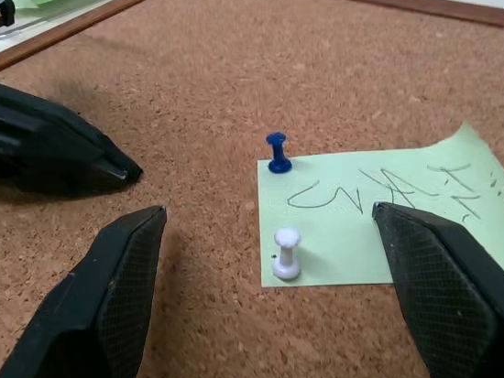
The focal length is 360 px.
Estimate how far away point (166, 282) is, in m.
0.102
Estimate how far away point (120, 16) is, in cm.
23.8
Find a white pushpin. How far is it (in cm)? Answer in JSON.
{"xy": [287, 253], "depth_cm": 9.4}
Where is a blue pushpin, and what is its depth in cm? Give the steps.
Pixel: (278, 154)
Edges: (276, 131), (281, 173)
Apparent span = sqrt((281 - 276)**2 + (173 - 131)**2) = 42 px
Actual span ~ 1.5 cm
Depth = focal length * actual span / apparent span = 360 * 1.5 / 42 = 12.9 cm
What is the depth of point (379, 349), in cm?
8.4
